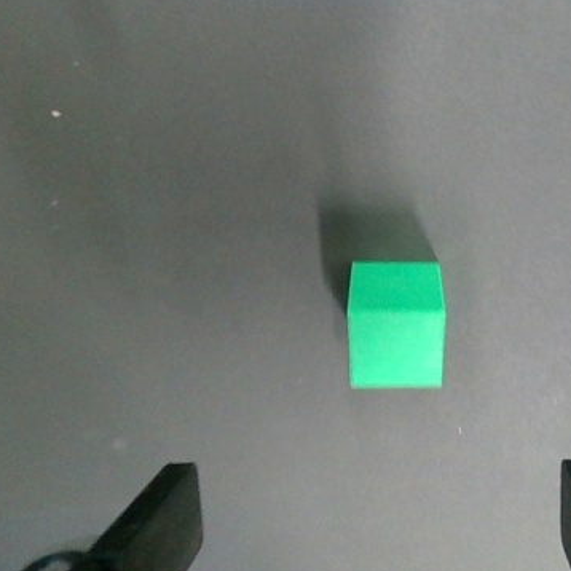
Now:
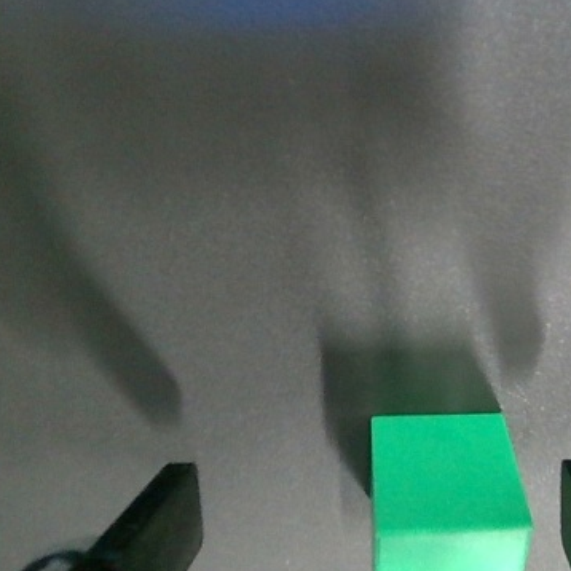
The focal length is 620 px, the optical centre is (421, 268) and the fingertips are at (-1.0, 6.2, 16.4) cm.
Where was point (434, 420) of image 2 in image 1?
[394, 265]
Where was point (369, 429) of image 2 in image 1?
[349, 270]
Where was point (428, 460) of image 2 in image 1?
[388, 284]
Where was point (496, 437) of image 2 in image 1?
[432, 272]
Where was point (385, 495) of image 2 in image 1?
[356, 296]
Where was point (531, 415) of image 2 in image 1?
[457, 265]
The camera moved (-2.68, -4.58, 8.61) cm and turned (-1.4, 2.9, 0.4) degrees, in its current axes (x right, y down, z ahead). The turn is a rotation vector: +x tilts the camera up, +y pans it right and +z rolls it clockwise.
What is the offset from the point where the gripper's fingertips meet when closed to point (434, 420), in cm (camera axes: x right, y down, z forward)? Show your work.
In image 1: (394, 265)
Lens distortion: small
Corrected for the turn = (394, 265) rotated by (1.4, -2.9, -0.4) degrees = (362, 250)
Shift in y = 250 − 420 = -170 px
Pixels from centre = 250 − 268 = -18 px
Depth = (focal length × move down − pixels from centre × move ahead) ÷ shift = (620 × (-4.58) − (-18) × 8.61) ÷ (-170) = (-2839.6 − (-154.98)) ÷ (-170) = -2684.62 ÷ (-170) = 15.8 cm
Right of the camera = (x − centre x) × depth ÷ focal length = (434 − 421) × 15.8 ÷ 620 = 0.3 cm
Down from the camera = (y − centre y) × depth ÷ focal length = (420 − 268) × 15.8 ÷ 620 = 3.9 cm
From the fingertips = (right, down, depth) − fingertips = (0.3, 3.9, 15.8) − (-1.0, 6.2, 16.4) = (1.3, -2.3, -0.6) cm
Would the fingertips close on that exact spot? no
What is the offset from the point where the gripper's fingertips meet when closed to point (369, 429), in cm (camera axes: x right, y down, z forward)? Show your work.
In image 1: (349, 270)
Lens distortion: small
Corrected for the turn = (349, 270) rotated by (1.4, -2.9, -0.4) degrees = (317, 255)
Shift in y = 255 − 429 = -174 px
Pixels from centre = 255 − 268 = -13 px
Depth = (focal length × move down − pixels from centre × move ahead) ÷ shift = (620 × (-4.58) − (-13) × 8.61) ÷ (-174) = (-2839.6 − (-111.93)) ÷ (-174) = -2727.67 ÷ (-174) = 15.7 cm
Right of the camera = (x − centre x) × depth ÷ focal length = (369 − 421) × 15.7 ÷ 620 = -1.3 cm
Down from the camera = (y − centre y) × depth ÷ focal length = (429 − 268) × 15.7 ÷ 620 = 4.1 cm
From the fingertips = (right, down, depth) − fingertips = (-1.3, 4.1, 15.7) − (-1.0, 6.2, 16.4) = (-0.3, -2.1, -0.7) cm
Would the fingertips close on that exact spot? no
